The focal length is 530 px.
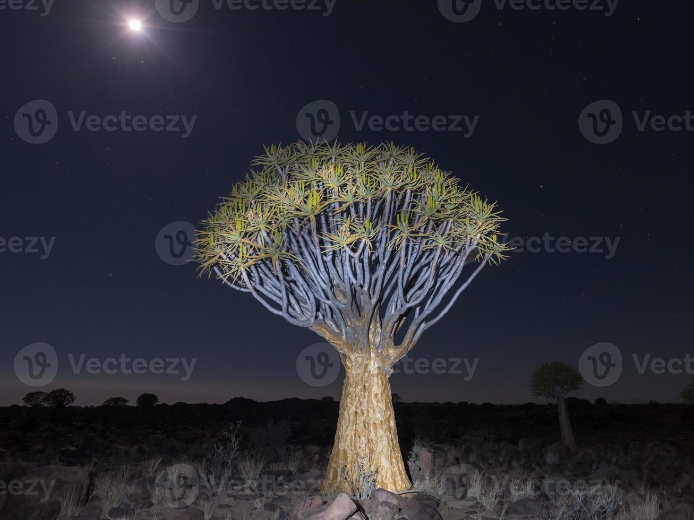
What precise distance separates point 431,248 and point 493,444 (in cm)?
899

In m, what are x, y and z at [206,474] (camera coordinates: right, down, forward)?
(-2.68, 4.09, 10.17)

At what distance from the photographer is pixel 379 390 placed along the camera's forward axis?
849 centimetres

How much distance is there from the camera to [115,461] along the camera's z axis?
11.6 meters

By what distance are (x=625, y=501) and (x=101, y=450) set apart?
12562 millimetres

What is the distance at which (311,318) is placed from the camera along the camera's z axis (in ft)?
28.1

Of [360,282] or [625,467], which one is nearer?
[360,282]

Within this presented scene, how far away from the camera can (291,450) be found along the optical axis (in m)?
13.1

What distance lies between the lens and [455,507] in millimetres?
8228

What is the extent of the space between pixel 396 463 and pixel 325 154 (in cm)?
533

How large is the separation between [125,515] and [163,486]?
1.37m

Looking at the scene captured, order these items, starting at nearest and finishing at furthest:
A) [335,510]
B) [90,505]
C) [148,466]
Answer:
1. [335,510]
2. [90,505]
3. [148,466]

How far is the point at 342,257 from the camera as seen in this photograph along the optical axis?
336 inches

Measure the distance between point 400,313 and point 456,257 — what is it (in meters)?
1.49

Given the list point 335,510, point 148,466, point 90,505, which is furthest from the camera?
point 148,466

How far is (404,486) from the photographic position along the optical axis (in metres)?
8.36

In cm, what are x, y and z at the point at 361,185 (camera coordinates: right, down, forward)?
(24, -121, 858)

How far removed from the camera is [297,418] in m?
30.2

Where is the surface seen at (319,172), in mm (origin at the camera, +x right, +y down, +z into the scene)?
(-462, -1470, 8905)

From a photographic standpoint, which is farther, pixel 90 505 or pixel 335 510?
pixel 90 505

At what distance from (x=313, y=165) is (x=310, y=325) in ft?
8.85

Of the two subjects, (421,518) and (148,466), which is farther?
(148,466)

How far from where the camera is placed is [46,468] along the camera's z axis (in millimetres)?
8657
